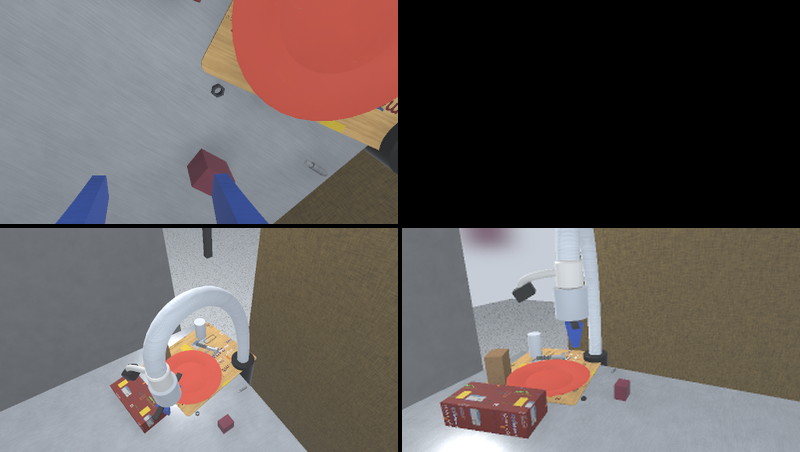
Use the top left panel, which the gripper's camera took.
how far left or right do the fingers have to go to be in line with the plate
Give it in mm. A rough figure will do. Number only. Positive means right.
169
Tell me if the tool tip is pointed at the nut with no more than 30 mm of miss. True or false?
false
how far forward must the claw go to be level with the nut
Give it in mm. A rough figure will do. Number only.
183
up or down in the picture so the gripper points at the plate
up
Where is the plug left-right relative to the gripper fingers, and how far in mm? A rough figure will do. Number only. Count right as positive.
207
